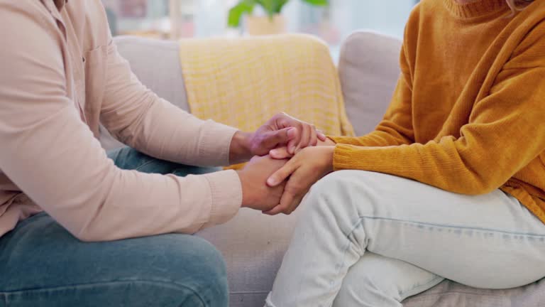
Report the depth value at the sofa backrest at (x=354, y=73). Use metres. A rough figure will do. 2.32
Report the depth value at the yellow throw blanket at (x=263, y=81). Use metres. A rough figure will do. 2.24
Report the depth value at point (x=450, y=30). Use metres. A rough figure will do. 1.78
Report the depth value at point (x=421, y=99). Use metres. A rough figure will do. 1.83
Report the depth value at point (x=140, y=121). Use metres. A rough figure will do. 1.88
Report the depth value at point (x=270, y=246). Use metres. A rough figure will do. 1.81
